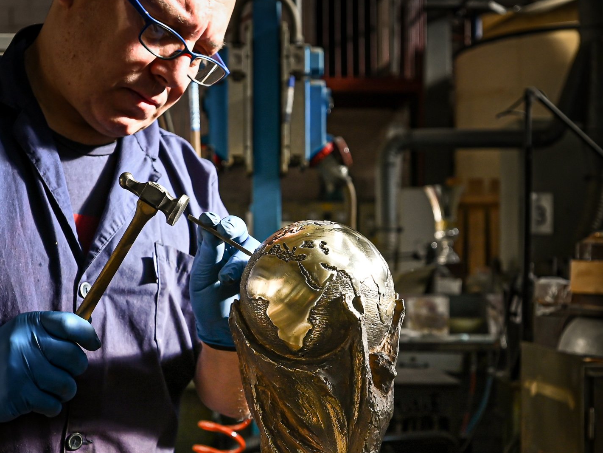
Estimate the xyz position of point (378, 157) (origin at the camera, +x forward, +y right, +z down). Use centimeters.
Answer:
(581, 52, -46)

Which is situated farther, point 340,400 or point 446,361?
point 446,361

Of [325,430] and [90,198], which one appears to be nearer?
[325,430]

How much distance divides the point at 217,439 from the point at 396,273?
6.46ft

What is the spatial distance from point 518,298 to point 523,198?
1.51 ft

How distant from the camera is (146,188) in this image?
3.62 ft

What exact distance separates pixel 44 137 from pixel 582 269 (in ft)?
4.66

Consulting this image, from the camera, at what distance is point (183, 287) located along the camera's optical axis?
140 centimetres

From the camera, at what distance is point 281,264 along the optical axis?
0.99 metres

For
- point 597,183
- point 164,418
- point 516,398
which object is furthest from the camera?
point 597,183

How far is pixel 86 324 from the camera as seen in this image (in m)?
1.09

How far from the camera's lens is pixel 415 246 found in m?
5.48

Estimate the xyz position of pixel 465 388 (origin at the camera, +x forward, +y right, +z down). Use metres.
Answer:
(3.61, 0.70, 0.69)

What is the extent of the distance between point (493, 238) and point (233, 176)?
227 cm

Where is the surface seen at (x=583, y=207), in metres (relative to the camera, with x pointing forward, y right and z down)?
(5.75, 1.88, -0.12)

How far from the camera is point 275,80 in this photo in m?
2.84

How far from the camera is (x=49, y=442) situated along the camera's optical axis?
116cm

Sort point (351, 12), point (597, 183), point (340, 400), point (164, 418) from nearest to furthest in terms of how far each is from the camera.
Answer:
point (340, 400)
point (164, 418)
point (597, 183)
point (351, 12)

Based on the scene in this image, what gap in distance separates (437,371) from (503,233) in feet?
9.64

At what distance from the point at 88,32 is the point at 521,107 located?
18.7 ft

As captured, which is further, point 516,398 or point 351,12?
point 351,12

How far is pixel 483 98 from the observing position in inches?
280

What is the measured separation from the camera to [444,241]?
5.05 meters
